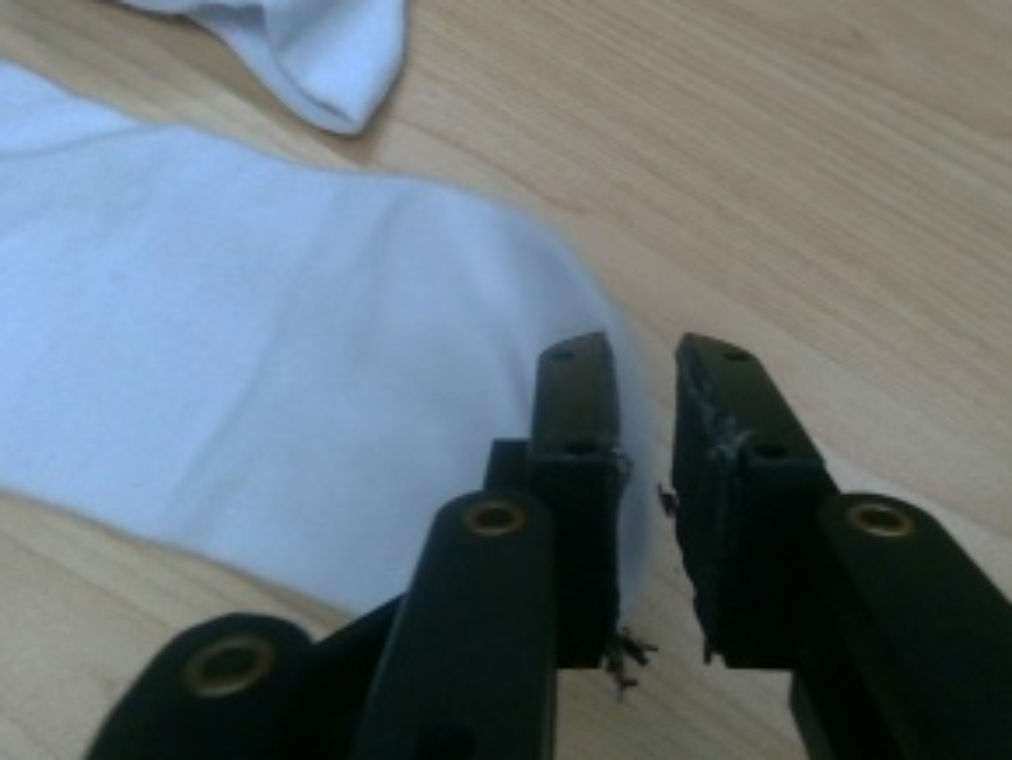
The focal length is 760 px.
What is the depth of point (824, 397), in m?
0.169
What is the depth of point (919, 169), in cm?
19.7
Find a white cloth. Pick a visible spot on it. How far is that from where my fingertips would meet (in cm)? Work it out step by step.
Where the fingertips would meet: at (626, 411), depth ~ 11.2 cm
White cloth: at (197, 337), depth ~ 15.0 cm
Ahead = object depth - fingertip depth = 15.0 - 11.2 = 3.8 cm
Right of the fingertips ~ -8.1 cm
Down from the fingertips ~ -1.2 cm
Straight-line distance = sqrt(ahead**2 + right**2 + down**2) = sqrt(3.8**2 + (-8.1)**2 + (-1.2)**2) = 9.0 cm
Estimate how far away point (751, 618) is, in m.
0.079
